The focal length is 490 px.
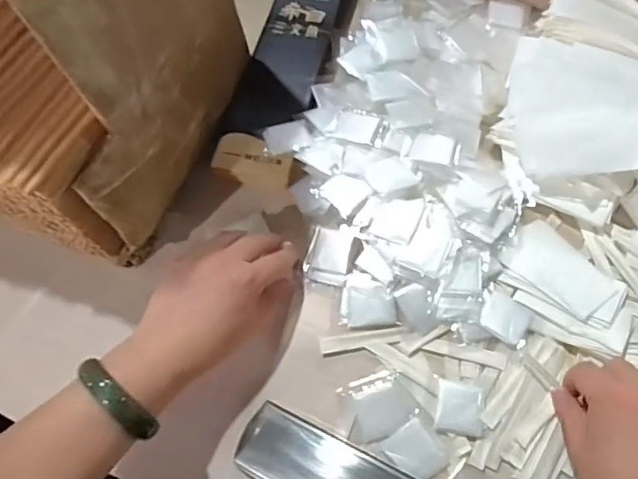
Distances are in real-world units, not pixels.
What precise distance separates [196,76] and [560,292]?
373mm

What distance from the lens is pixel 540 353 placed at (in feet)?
1.28

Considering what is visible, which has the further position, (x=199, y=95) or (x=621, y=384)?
(x=199, y=95)

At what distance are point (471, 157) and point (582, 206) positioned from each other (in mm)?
114

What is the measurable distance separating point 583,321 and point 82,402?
37.9 cm

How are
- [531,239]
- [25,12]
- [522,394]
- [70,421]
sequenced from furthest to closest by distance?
1. [531,239]
2. [522,394]
3. [70,421]
4. [25,12]

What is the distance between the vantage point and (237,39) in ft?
1.61

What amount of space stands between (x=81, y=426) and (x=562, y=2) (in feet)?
1.78

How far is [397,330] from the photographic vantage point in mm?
427

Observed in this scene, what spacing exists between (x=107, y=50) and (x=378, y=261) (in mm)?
263

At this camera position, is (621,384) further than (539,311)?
No

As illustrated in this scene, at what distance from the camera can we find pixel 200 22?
0.43 meters

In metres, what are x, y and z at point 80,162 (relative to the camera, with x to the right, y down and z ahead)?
(-0.168, -0.056, 0.386)

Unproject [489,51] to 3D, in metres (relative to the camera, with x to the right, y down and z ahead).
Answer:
(0.187, -0.206, 0.500)

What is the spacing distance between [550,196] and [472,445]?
0.23 metres

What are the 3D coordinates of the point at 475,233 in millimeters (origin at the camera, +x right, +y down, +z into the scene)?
(143, -5, 423)

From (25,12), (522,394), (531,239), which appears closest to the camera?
(25,12)

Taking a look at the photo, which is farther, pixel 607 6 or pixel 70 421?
pixel 607 6

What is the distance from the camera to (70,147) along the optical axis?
0.38m

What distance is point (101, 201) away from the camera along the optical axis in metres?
0.40

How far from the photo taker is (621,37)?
419mm

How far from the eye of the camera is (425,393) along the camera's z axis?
15.67 inches

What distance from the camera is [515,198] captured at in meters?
0.44
